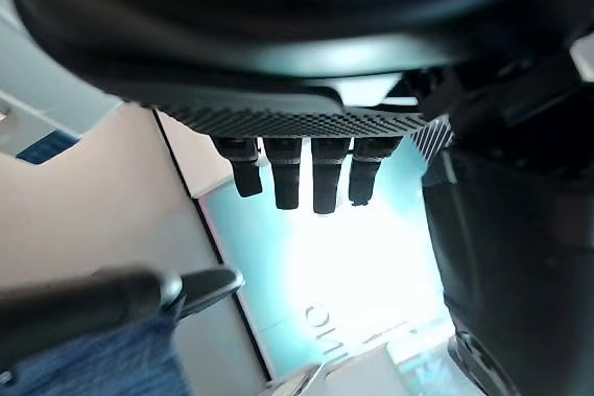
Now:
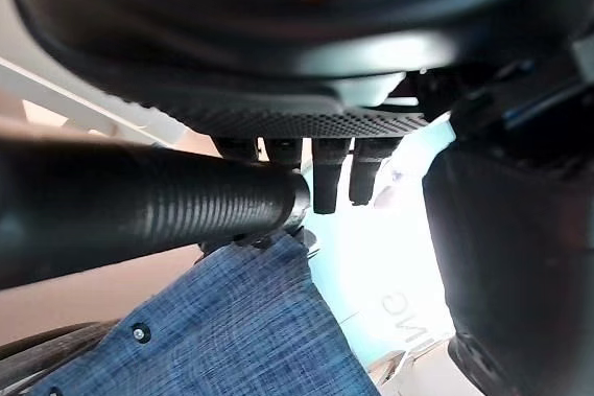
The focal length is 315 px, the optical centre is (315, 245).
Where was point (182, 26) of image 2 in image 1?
on the gripper
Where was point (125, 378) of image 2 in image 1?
out of view
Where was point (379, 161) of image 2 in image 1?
on the gripper
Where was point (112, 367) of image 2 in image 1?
out of view
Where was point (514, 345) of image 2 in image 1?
on the gripper
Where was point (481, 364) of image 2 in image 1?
on the gripper
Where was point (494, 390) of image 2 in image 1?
on the gripper
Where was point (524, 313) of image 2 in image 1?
on the gripper
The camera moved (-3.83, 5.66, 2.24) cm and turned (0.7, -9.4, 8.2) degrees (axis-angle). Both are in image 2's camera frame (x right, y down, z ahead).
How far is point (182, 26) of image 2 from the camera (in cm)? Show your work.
Match in image 1: it moves with the camera, so can't triangulate
Depth by eye ~ 4.5 cm
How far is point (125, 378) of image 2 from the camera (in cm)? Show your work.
Match in image 1: out of view, so can't triangulate
Depth by eye ~ 21.2 cm
